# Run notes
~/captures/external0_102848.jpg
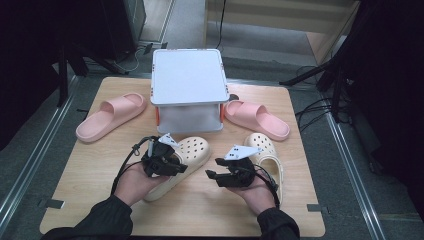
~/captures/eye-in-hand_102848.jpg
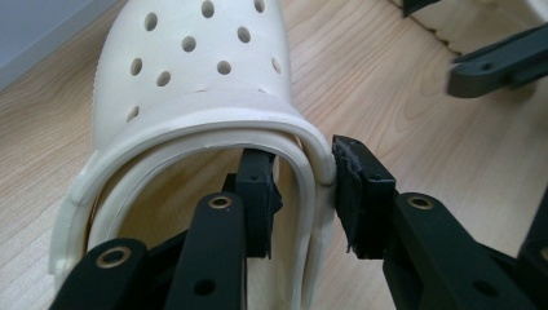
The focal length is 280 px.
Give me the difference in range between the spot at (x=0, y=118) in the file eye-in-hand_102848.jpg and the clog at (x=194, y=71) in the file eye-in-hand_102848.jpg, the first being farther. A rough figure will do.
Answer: ~6 cm
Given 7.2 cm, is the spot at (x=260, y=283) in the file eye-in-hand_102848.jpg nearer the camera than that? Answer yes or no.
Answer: no
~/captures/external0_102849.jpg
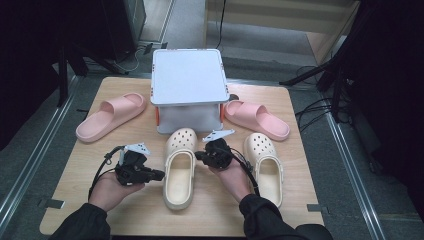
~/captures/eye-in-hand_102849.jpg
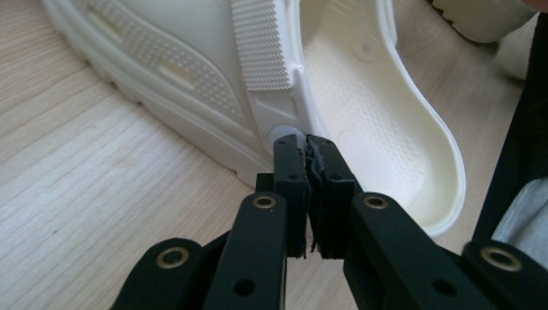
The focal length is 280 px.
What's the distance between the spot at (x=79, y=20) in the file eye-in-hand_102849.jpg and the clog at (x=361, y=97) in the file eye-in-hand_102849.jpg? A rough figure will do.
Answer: ~14 cm
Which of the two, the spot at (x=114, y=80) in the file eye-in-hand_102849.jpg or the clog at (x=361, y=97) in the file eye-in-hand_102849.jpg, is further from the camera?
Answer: the clog at (x=361, y=97) in the file eye-in-hand_102849.jpg
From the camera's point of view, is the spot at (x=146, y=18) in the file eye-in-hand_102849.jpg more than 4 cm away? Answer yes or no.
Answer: yes
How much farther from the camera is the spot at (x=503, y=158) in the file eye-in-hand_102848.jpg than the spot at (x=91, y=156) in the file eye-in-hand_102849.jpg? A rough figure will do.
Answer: 10 cm
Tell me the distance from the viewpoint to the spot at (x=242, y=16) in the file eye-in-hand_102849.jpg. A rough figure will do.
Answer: ~8 cm
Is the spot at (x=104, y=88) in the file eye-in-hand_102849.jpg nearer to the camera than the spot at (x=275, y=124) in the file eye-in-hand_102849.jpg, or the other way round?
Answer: the spot at (x=275, y=124) in the file eye-in-hand_102849.jpg
